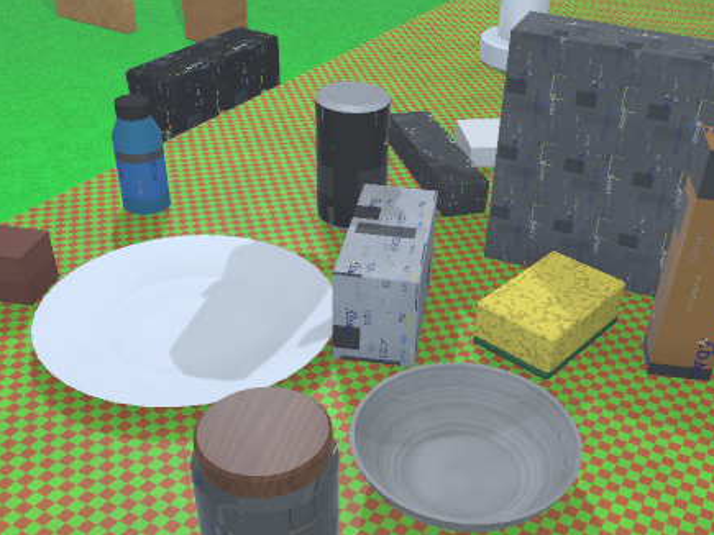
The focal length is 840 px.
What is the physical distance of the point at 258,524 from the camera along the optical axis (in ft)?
1.32

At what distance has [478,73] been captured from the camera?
1.18m

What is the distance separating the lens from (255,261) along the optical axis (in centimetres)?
73.1

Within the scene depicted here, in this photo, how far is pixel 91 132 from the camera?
100.76 inches

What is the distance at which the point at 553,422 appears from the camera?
538mm

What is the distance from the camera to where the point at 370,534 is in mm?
494

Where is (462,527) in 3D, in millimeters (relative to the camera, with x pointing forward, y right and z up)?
(458, 59, -145)

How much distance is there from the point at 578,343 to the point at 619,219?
12.4cm

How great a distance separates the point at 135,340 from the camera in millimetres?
647

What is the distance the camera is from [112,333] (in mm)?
653

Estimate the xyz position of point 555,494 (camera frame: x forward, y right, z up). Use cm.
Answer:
(48.4, 11.8, -13.4)

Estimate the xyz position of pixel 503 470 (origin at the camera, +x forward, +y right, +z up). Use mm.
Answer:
(533, 95, -131)

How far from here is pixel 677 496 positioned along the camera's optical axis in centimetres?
51.9
